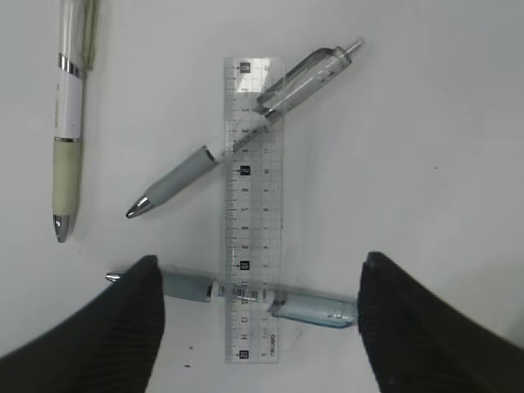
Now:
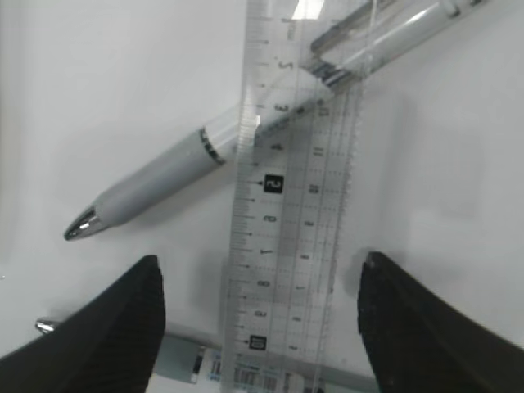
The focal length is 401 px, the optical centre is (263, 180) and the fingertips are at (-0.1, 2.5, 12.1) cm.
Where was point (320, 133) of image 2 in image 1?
[266, 141]
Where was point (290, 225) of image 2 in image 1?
[256, 192]
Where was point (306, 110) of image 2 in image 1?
[258, 131]
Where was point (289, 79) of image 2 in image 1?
[247, 116]
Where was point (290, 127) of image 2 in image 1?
[250, 140]
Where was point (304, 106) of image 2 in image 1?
[256, 129]
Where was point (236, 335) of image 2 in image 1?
[232, 262]
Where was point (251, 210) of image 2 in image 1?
[235, 186]
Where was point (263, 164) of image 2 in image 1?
[238, 160]
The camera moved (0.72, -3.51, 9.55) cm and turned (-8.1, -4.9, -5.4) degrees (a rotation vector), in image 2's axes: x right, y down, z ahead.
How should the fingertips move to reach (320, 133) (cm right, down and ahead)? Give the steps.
Match in image 1: (266, 141)
Lens distortion: small
Corrected for the turn = (266, 141) rotated by (8.1, 4.9, 5.4) degrees = (307, 84)
Shift in y = 84 - 133 = -49 px
Pixels from centre = 84 - 180 = -96 px
Depth = (focal length · move down - pixels from centre · move ahead) / shift = (401 · (-3.51) - (-96) · 9.55) / (-49) = (-1407.51 - (-916.8)) / (-49) = -490.71 / (-49) = 10.0 cm
Right of the camera = (x - centre x) · depth / focal length = (320 - 263) · 10.0 / 401 = 1.4 cm
Down from the camera = (y - centre y) · depth / focal length = (133 - 180) · 10.0 / 401 = -1.2 cm
Offset = (right, down, depth) - fingertips = (1.4, -1.2, 10.0) - (-0.1, 2.5, 12.1) = (1.5, -3.7, -2.1) cm
Is that point where the fingertips would close? no
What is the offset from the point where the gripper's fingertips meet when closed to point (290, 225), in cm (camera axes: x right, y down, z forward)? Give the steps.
Match in image 1: (256, 192)
Lens distortion: small
Corrected for the turn = (256, 192) rotated by (8.1, 4.9, 5.4) degrees = (292, 136)
Shift in y = 136 - 225 = -89 px
Pixels from centre = 136 - 180 = -44 px
Depth = (focal length · move down - pixels from centre · move ahead) / shift = (401 · (-3.51) - (-44) · 9.55) / (-89) = (-1407.51 - (-420.2)) / (-89) = -987.31 / (-89) = 11.1 cm
Right of the camera = (x - centre x) · depth / focal length = (290 - 263) · 11.1 / 401 = 0.7 cm
Down from the camera = (y - centre y) · depth / focal length = (225 - 180) · 11.1 / 401 = 1.2 cm
Offset = (right, down, depth) - fingertips = (0.7, 1.2, 11.1) - (-0.1, 2.5, 12.1) = (0.8, -1.3, -1.0) cm
Is that point where the fingertips would close? maybe
